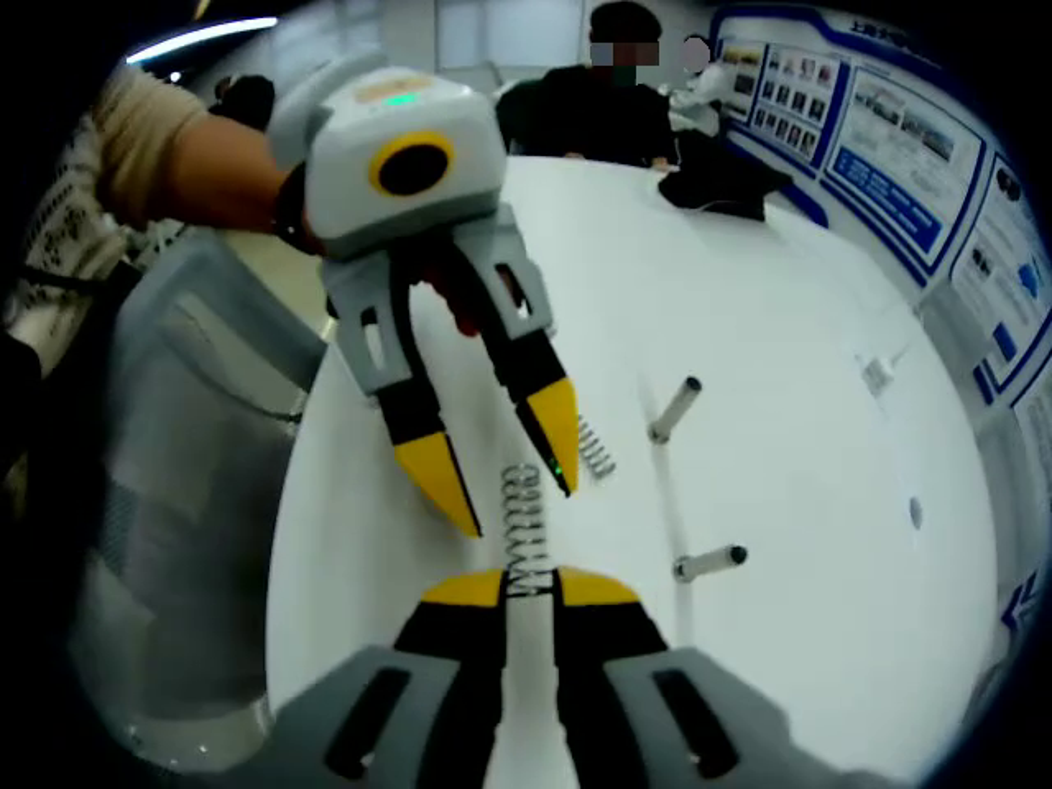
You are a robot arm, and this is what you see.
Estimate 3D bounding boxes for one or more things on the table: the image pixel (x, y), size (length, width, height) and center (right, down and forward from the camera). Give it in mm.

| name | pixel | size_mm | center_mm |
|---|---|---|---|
| metal cylindrical pin | [686, 569] | [14, 11, 58] | [90, 87, 145] |
| metal cylindrical pin | [659, 429] | [12, 9, 58] | [88, 12, 195] |

